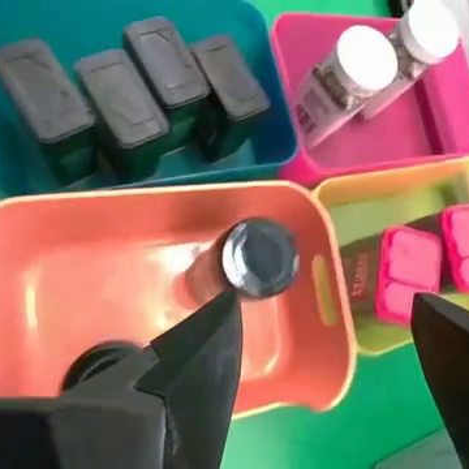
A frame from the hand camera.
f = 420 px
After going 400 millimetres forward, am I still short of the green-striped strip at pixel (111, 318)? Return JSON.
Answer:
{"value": null}
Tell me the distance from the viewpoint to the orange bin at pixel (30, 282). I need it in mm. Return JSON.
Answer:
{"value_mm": 274}
